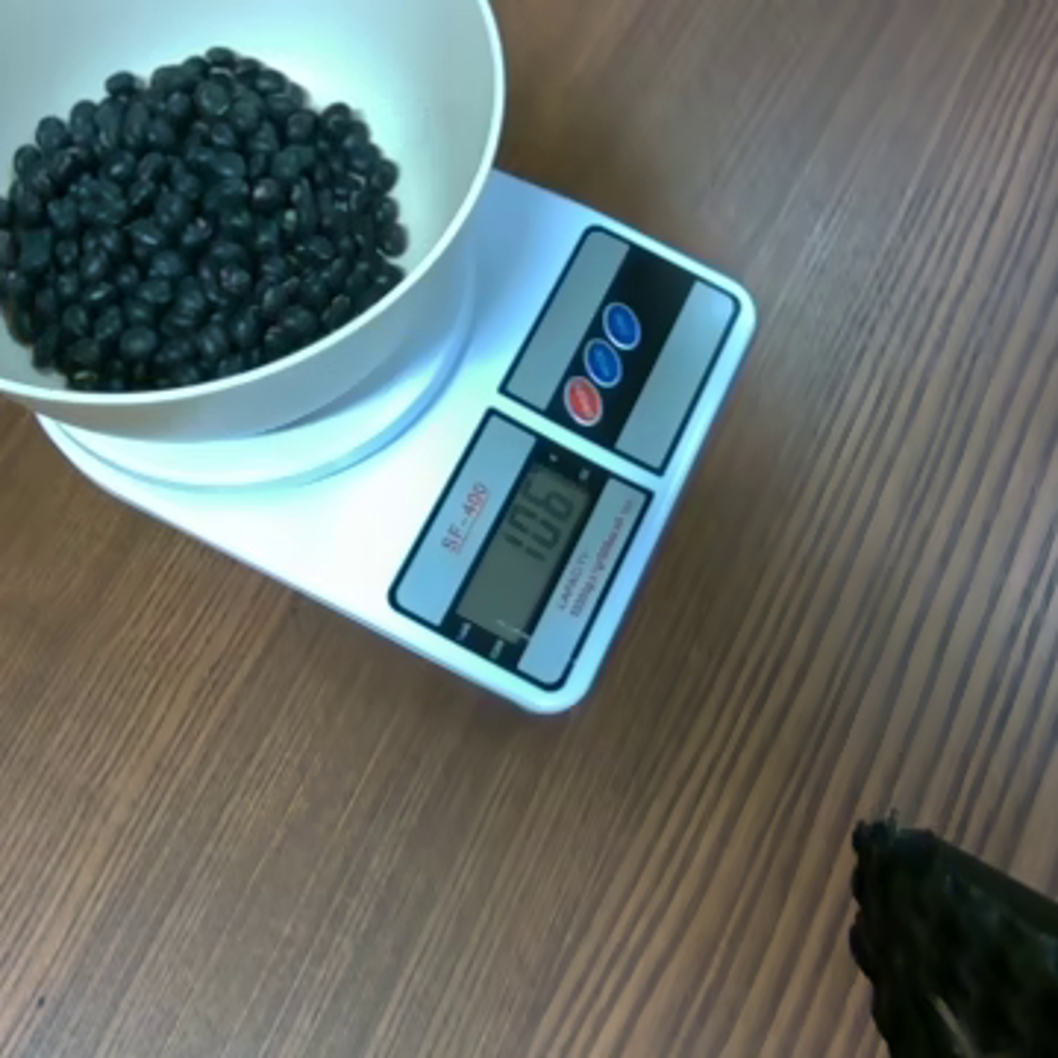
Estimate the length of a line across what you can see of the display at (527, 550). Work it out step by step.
Actual span ≈ 5.1 cm
Edges: (488, 629), (565, 477)
Span in the image = √((565 − 488)² + (629 − 477)²) = 170 px
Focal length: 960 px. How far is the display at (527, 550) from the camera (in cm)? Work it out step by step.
Depth = focal length × actual span / span in the image = 960 × 5.1 / 170 = 28.8 cm
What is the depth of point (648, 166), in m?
0.34
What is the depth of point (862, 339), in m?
0.32
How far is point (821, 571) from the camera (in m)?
0.30
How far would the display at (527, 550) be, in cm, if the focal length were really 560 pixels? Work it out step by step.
Depth = focal length × actual span / span in the image = 560 × 5.1 / 170 = 16.8 cm
